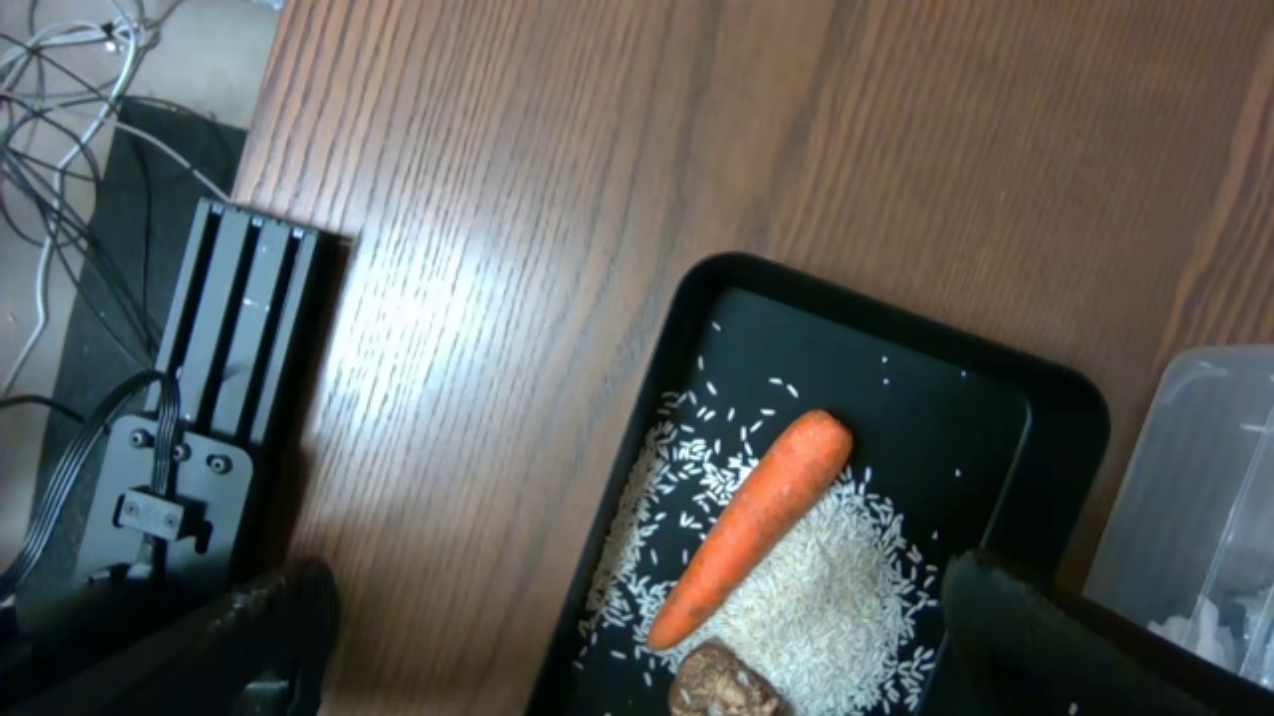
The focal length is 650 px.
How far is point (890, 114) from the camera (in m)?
0.29
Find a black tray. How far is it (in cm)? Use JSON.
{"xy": [980, 420], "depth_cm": 29.8}
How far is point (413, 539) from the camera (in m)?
0.31
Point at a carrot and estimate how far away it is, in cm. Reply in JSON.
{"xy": [789, 480], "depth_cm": 27.7}
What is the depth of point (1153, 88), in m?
0.29
